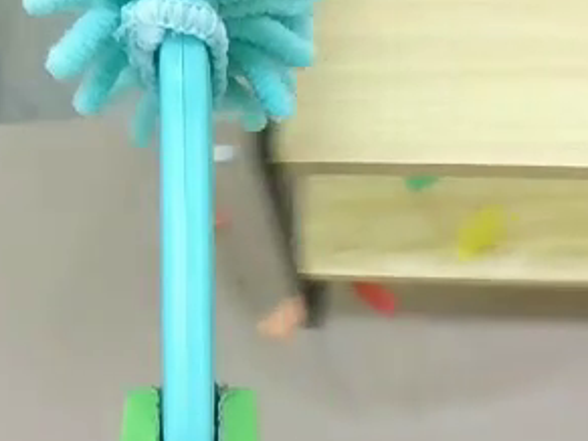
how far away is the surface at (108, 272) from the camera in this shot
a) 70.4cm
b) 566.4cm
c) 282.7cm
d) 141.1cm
a)
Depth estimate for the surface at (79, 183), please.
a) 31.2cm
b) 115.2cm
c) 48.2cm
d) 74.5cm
d)
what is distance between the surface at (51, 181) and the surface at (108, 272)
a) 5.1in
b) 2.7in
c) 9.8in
a)
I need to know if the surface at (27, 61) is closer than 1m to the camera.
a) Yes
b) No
b)
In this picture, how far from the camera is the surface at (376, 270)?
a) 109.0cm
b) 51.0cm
b)
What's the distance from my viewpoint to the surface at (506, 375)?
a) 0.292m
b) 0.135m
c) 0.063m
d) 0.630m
d)
